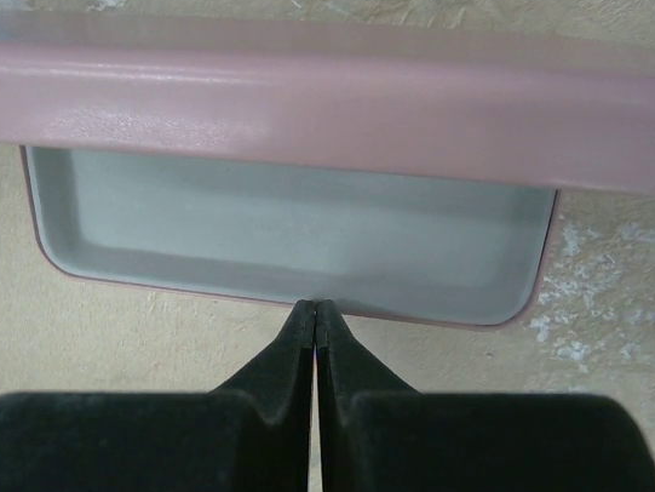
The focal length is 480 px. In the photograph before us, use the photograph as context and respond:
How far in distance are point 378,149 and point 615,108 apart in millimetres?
39

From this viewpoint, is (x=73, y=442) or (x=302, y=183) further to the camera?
(x=302, y=183)

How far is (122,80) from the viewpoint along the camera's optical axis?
0.08m

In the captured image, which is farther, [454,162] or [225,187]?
[225,187]

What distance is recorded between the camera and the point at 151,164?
0.518 feet

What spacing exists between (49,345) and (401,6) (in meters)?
0.18

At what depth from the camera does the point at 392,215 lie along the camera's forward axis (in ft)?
0.50

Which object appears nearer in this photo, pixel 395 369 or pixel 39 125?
pixel 39 125

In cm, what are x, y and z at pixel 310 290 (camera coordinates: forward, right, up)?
(16.4, -0.6, -1.5)

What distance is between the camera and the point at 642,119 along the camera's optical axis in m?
0.08

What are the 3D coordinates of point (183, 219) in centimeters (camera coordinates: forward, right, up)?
(16.3, -5.0, 0.9)

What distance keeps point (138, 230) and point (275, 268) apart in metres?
0.05

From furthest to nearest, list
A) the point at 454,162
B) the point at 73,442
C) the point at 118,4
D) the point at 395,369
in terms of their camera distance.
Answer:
the point at 395,369, the point at 118,4, the point at 454,162, the point at 73,442

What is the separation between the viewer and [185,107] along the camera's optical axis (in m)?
0.08

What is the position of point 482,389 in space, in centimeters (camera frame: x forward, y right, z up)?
(17.0, 5.6, -5.2)

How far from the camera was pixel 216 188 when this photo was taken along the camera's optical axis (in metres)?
0.16

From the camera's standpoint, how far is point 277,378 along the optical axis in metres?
0.08

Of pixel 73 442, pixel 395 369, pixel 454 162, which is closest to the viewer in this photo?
pixel 73 442

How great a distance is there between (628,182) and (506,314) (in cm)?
7.9

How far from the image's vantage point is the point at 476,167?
8.5 centimetres

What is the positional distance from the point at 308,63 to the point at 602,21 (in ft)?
0.31

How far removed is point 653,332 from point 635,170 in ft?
0.32

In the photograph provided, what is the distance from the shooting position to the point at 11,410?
3.3cm
